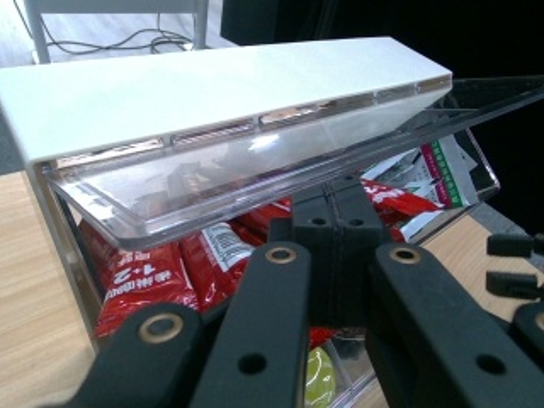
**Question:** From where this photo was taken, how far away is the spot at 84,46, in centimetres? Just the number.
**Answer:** 195.7

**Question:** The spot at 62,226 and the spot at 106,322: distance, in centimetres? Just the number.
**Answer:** 4.6

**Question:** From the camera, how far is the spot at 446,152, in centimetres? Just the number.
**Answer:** 24.2

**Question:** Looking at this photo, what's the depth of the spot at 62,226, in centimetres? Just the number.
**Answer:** 13.1

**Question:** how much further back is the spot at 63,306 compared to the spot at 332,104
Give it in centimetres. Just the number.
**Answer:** 14.4

